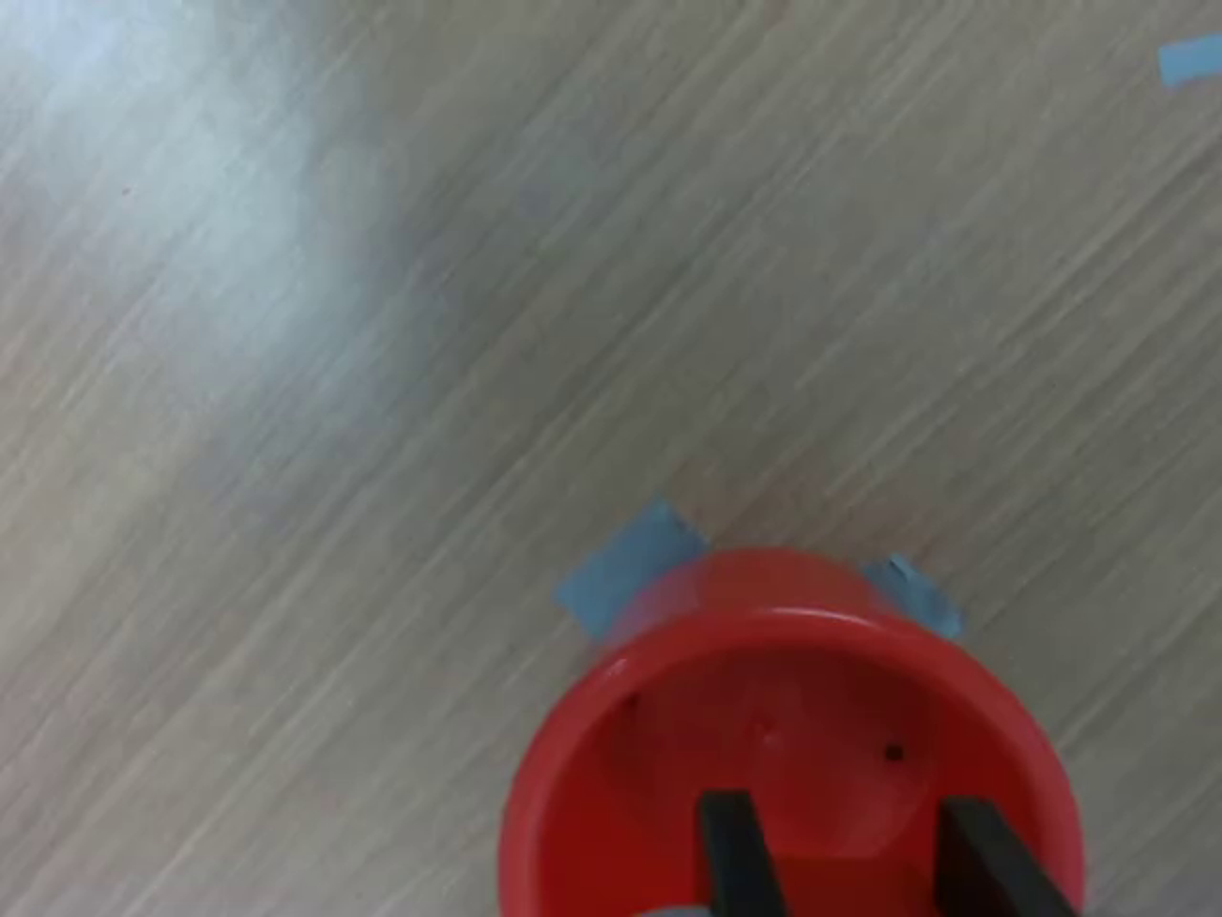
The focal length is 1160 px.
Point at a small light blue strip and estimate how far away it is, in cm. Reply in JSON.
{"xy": [659, 543], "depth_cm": 26.0}
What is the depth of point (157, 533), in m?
0.267
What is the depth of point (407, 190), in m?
0.250
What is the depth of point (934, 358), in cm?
25.0
